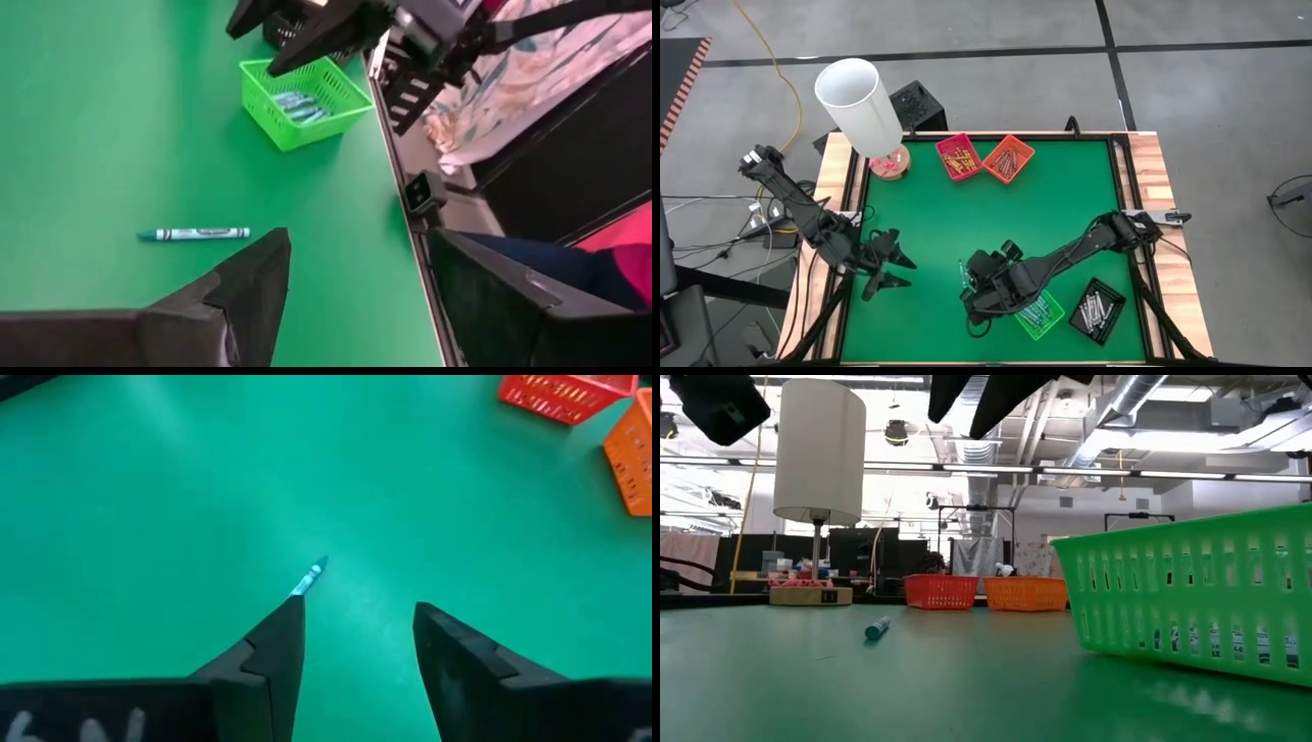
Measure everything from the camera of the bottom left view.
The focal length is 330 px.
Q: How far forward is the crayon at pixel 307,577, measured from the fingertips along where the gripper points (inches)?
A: 6.4
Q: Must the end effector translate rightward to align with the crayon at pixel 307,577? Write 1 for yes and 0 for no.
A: 0
